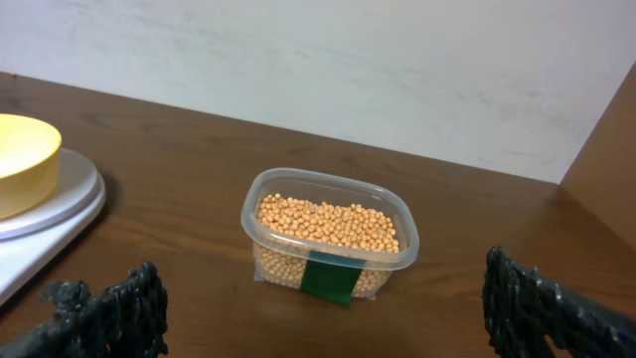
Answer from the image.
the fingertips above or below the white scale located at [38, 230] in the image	Below.
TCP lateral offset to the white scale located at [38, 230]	Left by 0.23 meters.
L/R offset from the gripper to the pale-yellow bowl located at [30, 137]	Left by 0.27 meters.
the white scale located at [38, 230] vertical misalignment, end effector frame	Down by 0.08 meters.
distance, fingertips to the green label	0.19 meters.
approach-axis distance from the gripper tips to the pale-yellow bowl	0.22 meters.
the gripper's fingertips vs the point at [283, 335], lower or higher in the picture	Higher.
